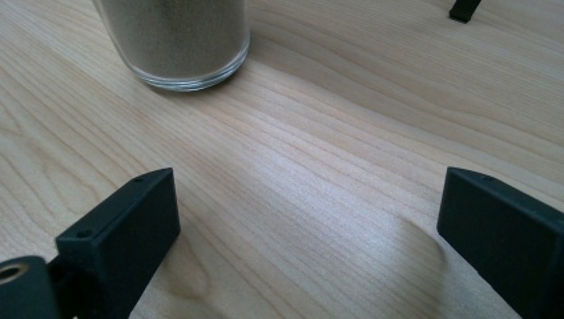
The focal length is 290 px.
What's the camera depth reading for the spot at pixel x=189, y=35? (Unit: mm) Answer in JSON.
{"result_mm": 140}
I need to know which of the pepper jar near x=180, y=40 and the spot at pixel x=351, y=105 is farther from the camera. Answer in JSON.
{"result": "spot at pixel x=351, y=105"}
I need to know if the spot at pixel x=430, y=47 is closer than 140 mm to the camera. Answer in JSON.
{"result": false}
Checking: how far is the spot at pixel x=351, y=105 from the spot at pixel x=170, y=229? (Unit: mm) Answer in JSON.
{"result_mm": 122}
